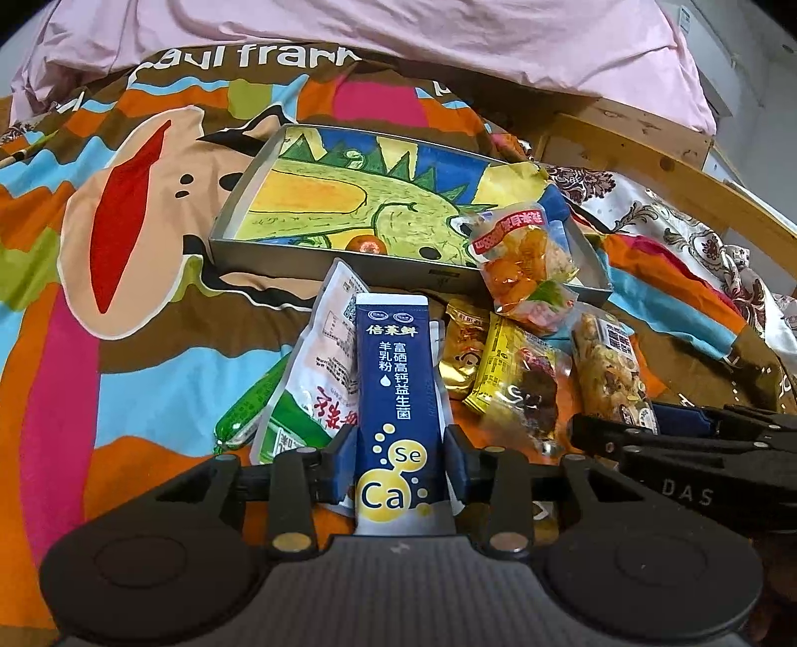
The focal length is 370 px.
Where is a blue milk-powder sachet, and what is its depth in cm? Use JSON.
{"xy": [399, 473], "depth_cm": 14.2}
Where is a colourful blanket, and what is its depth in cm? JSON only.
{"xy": [128, 344], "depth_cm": 17.2}
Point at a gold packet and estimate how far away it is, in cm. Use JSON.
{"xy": [466, 333], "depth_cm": 23.8}
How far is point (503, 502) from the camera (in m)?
0.07
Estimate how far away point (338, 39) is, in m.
0.46
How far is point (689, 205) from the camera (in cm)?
40.5
